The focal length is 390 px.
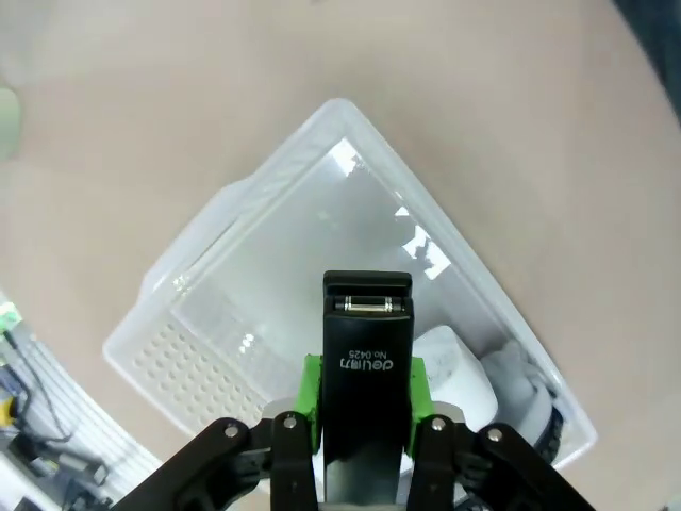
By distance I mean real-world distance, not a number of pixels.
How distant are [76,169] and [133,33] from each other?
122 mm

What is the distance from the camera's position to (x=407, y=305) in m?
0.109

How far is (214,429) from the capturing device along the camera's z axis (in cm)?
9.7

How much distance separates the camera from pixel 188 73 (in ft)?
0.757

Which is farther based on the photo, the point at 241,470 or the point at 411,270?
the point at 411,270

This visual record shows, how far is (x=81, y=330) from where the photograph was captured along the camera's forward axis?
0.326 meters

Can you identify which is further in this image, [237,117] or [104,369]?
[104,369]

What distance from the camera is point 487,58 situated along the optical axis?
20.0 centimetres

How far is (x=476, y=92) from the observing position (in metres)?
0.209

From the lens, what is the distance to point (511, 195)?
0.225 metres

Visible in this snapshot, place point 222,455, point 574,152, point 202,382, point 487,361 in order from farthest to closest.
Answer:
point 202,382, point 487,361, point 574,152, point 222,455

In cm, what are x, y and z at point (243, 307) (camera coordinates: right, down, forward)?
(-6.7, 3.0, 28.2)

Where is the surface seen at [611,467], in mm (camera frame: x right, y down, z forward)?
(281, 203, 283)

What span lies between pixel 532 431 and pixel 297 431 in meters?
0.173

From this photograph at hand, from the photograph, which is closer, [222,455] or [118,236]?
[222,455]

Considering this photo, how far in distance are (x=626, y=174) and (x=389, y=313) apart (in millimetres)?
220

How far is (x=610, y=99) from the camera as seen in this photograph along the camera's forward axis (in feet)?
0.628

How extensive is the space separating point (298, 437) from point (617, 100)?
26.7 cm

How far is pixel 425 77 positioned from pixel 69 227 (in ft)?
1.013

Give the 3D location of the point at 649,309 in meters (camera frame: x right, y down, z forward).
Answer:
(0.245, 0.033, 0.230)

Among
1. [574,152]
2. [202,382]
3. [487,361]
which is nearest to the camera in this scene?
[574,152]

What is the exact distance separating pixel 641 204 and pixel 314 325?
0.253 meters

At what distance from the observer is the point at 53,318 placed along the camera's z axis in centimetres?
33.0
